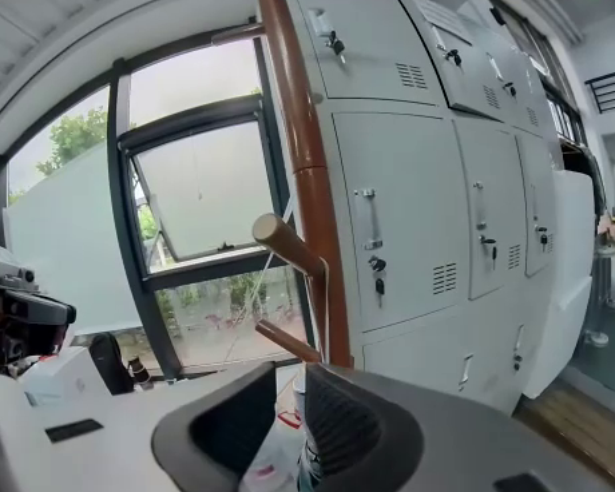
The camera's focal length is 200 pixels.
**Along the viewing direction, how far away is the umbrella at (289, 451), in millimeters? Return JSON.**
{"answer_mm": 536}

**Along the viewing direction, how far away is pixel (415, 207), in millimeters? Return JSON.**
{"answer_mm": 376}

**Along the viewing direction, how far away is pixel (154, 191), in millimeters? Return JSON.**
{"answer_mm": 1042}

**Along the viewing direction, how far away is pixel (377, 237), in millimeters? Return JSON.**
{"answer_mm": 367}

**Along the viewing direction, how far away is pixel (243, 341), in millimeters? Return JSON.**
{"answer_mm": 1202}

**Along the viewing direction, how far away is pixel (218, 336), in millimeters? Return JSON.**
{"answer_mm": 1162}

